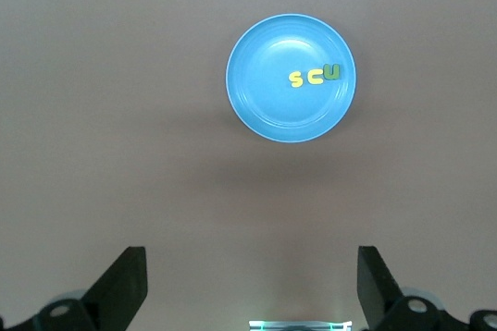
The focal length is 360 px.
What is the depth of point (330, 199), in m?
0.618
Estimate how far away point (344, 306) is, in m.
0.667
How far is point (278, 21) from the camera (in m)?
0.537
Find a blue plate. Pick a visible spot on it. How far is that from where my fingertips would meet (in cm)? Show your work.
Where the fingertips would meet: pixel (253, 254), depth ≈ 16.4 cm
Blue plate: pixel (290, 73), depth ≈ 56.4 cm
Forward = object depth − fingertip depth = 56.4 − 16.4 = 40.0 cm
Right of the fingertips ≈ 3.3 cm
Down from the fingertips ≈ -13.3 cm
Straight-line distance = √(forward² + right² + down²) = √(40.0² + 3.3² + (-13.3)²) = 42.3 cm
